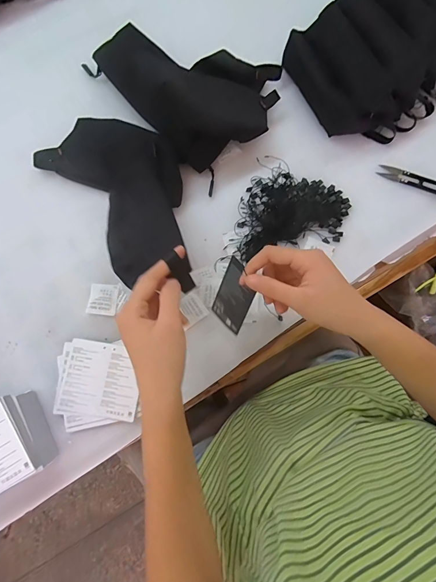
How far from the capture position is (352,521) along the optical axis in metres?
0.247

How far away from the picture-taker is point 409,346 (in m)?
0.314

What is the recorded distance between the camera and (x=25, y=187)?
1.602 ft

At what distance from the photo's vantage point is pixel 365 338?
0.320 m

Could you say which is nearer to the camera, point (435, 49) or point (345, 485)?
point (345, 485)

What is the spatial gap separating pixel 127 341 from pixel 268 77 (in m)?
0.470

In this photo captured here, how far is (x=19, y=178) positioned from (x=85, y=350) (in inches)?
10.99

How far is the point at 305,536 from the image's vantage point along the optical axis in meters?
0.247

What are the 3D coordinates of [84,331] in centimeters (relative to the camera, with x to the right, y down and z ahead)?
(-17.8, 5.4, 44.1)

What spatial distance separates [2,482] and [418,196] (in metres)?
0.649

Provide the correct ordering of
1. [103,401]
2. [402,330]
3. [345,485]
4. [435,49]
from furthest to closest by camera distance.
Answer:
1. [435,49]
2. [103,401]
3. [402,330]
4. [345,485]

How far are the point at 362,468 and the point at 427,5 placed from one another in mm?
589

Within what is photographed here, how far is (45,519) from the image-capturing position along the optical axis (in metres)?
1.109

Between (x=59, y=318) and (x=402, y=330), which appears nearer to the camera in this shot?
(x=402, y=330)

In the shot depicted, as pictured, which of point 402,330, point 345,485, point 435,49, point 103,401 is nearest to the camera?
point 345,485

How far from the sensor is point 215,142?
46.1cm

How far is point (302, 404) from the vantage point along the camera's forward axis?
0.428 m

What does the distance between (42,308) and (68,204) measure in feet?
0.517

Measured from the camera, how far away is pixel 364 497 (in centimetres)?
26.3

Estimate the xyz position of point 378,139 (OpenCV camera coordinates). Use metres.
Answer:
(0.244, -0.231, 0.503)

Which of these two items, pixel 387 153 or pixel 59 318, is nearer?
pixel 59 318

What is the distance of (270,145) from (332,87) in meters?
0.114

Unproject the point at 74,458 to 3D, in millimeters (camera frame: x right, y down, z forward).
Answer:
(-184, 213, 421)
